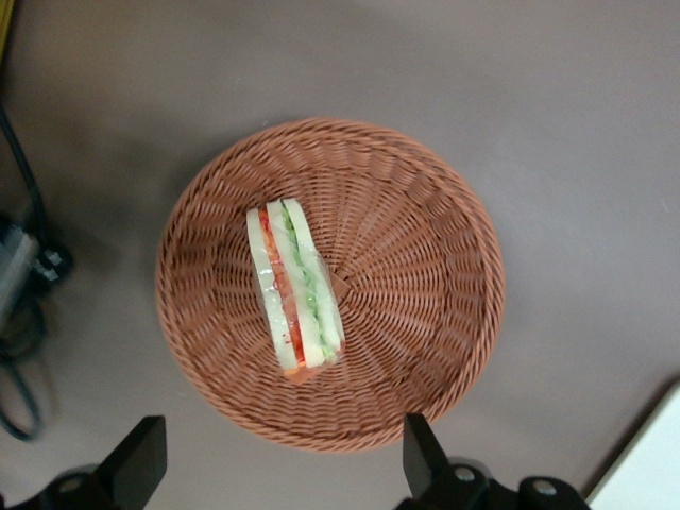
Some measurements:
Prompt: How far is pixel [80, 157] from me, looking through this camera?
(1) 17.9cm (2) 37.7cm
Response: 2

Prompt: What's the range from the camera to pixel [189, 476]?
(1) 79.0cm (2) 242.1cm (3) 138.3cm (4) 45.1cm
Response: 4

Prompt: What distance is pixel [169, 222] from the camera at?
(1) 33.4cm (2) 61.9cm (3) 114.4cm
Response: 1

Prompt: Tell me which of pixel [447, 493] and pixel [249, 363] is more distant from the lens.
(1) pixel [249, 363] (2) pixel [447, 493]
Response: 1

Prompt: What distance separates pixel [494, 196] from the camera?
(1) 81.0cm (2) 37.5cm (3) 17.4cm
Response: 2

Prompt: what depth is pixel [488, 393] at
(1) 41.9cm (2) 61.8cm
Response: 1

